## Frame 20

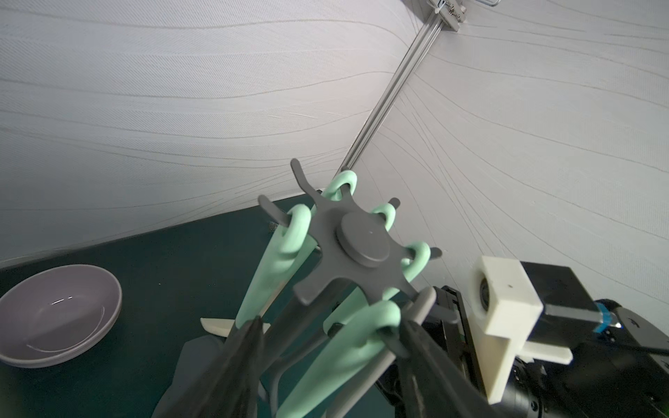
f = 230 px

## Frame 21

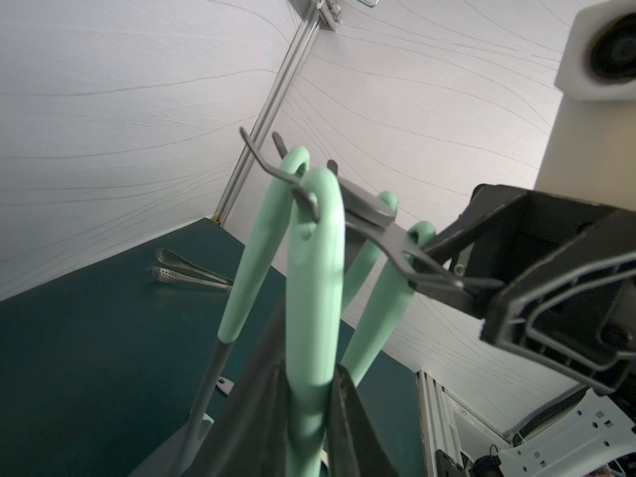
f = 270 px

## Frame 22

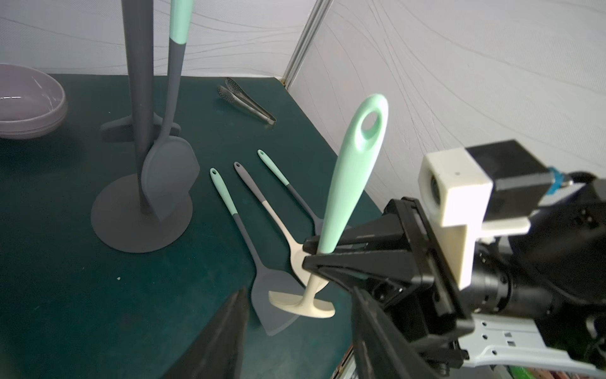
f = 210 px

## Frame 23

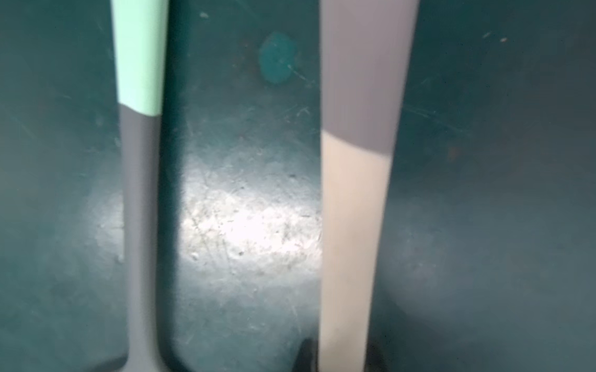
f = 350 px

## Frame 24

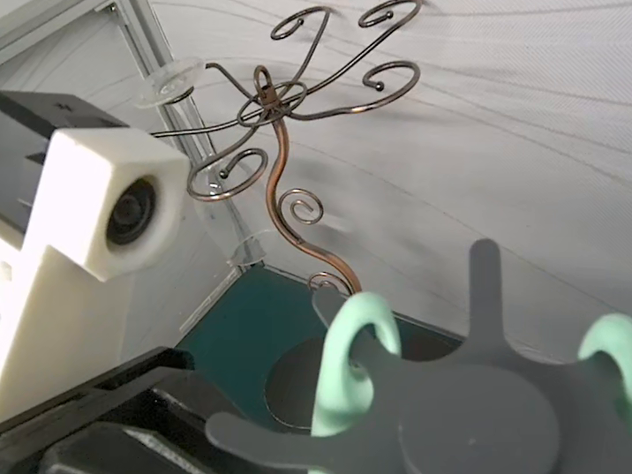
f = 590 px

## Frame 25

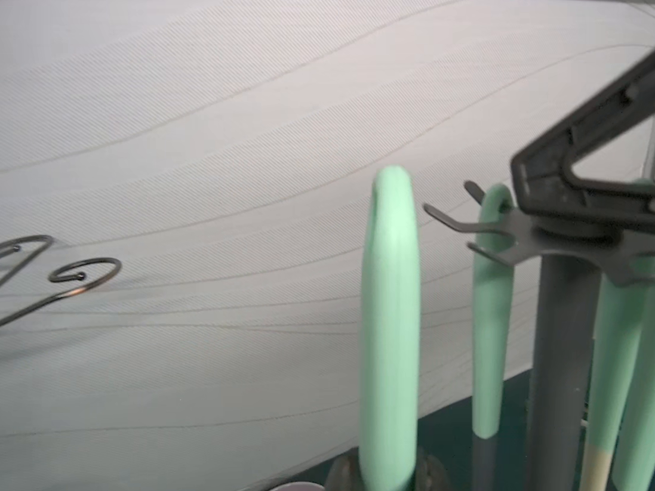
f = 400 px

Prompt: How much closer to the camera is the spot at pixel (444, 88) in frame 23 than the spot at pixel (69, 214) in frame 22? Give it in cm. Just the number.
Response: 20.2

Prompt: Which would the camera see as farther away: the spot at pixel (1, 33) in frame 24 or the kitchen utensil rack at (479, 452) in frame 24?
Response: spot at pixel (1, 33) in frame 24

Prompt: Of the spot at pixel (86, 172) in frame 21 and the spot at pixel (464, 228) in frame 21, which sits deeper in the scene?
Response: spot at pixel (86, 172) in frame 21

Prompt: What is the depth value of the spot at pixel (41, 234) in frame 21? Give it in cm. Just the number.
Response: 35.4

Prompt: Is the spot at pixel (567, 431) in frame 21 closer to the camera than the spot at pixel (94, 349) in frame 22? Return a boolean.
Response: False

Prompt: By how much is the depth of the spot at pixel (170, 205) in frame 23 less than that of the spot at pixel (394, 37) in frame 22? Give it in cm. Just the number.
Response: 41.6

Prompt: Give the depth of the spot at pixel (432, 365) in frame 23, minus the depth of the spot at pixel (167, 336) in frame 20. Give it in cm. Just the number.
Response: -22.2

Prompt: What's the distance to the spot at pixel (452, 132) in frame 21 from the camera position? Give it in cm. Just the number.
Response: 59.9

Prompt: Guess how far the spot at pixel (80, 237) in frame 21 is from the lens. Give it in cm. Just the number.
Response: 41.3

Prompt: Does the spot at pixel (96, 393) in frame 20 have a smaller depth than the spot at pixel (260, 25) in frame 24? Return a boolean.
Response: True

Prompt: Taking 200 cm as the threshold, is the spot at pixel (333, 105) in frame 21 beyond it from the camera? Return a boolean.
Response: False

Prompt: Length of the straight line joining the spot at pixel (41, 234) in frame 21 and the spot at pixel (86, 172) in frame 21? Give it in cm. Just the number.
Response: 9.9

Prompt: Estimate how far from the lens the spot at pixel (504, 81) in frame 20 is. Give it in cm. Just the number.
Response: 50.6

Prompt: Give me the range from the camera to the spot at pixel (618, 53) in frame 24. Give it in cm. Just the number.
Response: 41.3

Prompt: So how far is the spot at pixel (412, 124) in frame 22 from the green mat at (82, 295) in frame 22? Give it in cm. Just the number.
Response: 72.1

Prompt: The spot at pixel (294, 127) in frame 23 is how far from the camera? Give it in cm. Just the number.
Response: 12.1

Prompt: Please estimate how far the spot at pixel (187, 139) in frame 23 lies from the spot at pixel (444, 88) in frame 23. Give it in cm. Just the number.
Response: 8.9

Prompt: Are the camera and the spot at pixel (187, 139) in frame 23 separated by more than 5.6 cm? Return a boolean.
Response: True

